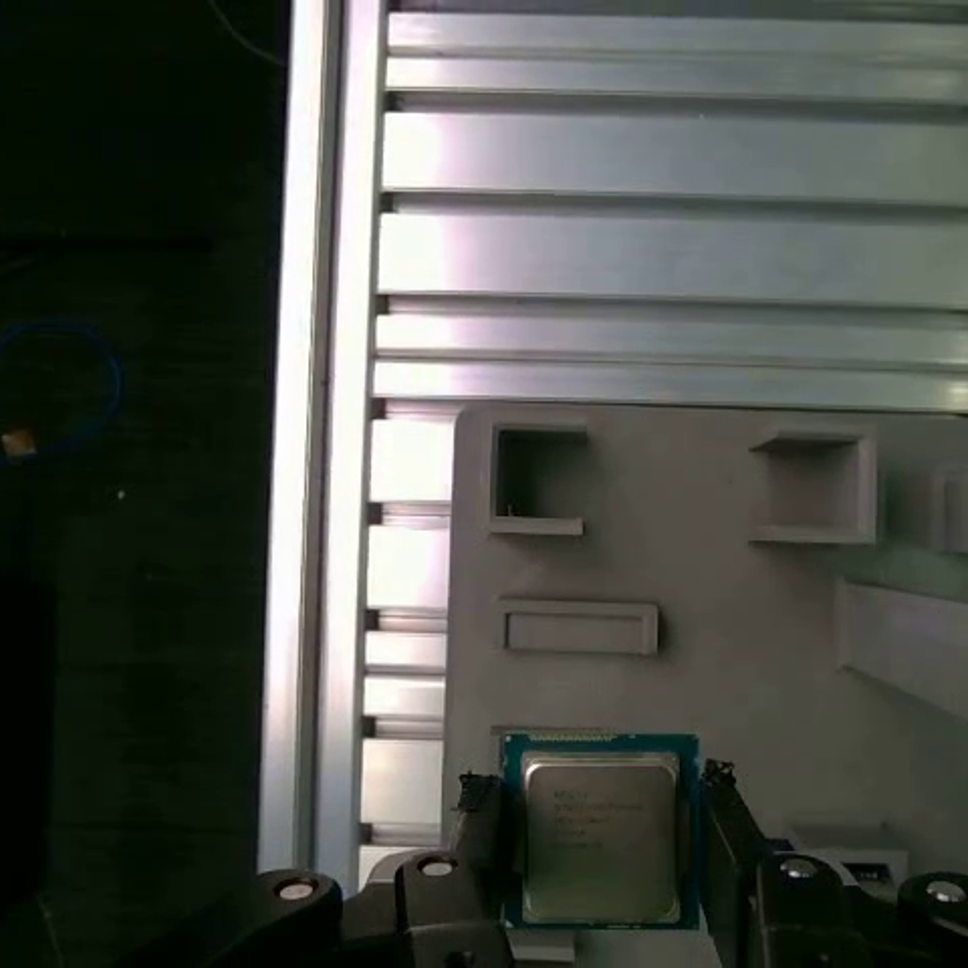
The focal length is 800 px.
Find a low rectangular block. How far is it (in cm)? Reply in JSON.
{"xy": [579, 632], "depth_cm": 28.2}
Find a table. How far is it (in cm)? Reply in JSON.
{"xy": [757, 243], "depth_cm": 30.4}
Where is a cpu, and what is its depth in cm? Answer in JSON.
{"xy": [595, 835], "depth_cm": 14.7}
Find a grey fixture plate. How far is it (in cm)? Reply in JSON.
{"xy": [716, 688], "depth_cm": 29.1}
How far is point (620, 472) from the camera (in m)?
0.294
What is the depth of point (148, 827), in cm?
115.4
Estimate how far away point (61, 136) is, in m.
1.202
